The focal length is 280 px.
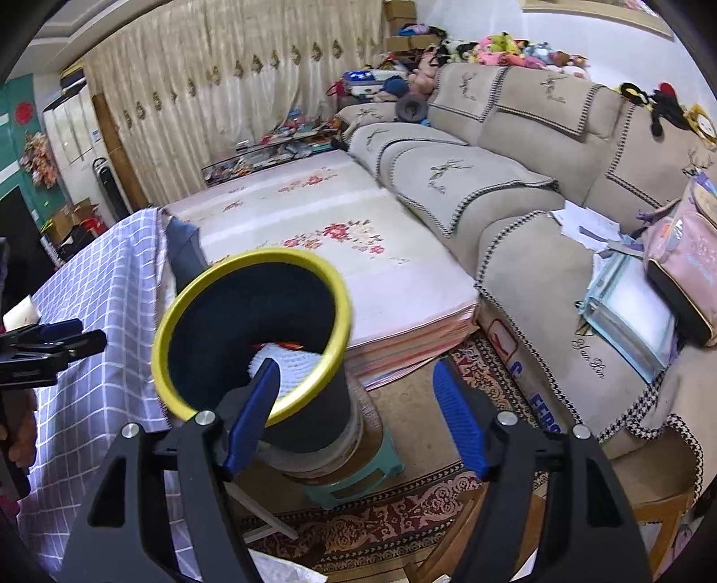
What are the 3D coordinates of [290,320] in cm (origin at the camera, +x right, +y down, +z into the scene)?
(-9.6, 3.8, 39.4)

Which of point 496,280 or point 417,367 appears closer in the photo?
point 496,280

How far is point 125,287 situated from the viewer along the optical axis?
0.931 feet

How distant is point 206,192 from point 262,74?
1266 millimetres

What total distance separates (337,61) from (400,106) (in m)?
1.057

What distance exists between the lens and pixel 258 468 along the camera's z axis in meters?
0.724

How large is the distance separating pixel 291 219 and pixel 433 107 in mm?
1306

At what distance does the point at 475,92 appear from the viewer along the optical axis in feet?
4.000

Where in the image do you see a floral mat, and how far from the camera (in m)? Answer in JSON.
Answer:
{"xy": [336, 233], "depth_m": 1.232}

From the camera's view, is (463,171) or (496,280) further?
(463,171)

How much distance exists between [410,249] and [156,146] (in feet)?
8.800

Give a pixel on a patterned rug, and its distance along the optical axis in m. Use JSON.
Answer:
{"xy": [394, 515], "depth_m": 0.591}

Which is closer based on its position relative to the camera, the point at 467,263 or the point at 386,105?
the point at 467,263

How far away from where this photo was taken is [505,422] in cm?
6.9

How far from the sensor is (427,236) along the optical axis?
112.9 cm

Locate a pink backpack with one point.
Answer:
(689,260)

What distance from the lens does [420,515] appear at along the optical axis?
1.897 feet

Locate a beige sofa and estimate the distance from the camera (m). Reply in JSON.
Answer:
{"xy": [516, 180], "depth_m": 0.838}

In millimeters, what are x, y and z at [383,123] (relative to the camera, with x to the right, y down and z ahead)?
(184, -1143, 1592)

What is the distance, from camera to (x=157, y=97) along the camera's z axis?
62.36 inches

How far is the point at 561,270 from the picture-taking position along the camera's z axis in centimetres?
53.4

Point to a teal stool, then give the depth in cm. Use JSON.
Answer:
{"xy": [354, 479], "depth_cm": 46.3}
